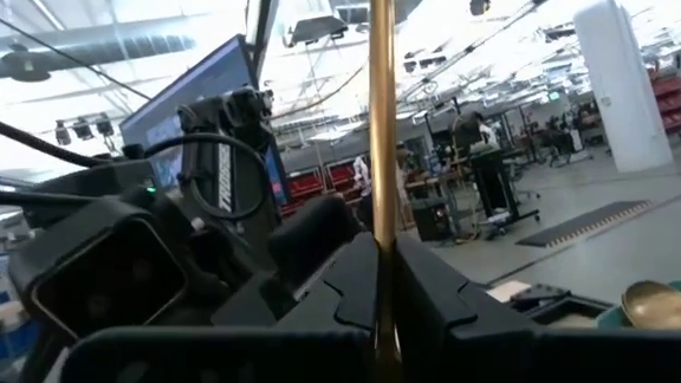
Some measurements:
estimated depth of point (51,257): 0.14 metres
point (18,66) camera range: 3.57 metres
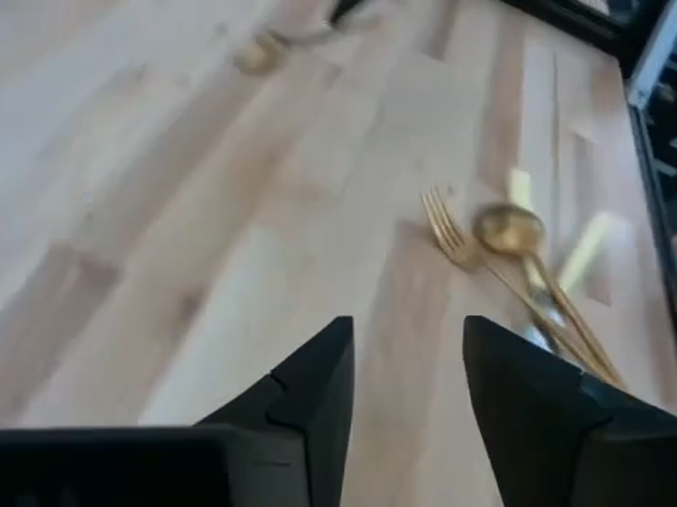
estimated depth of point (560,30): 0.59 metres
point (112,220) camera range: 0.26 metres
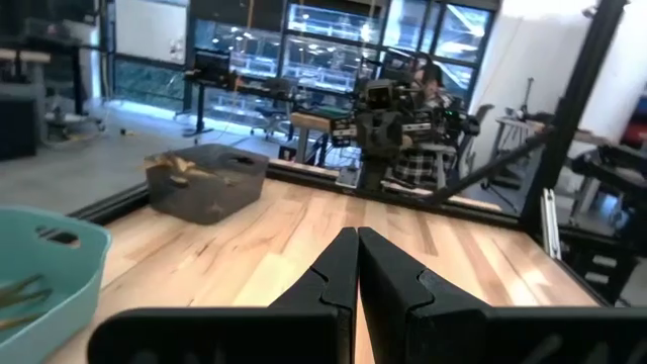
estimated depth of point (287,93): 3.91 metres
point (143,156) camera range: 3.26 metres
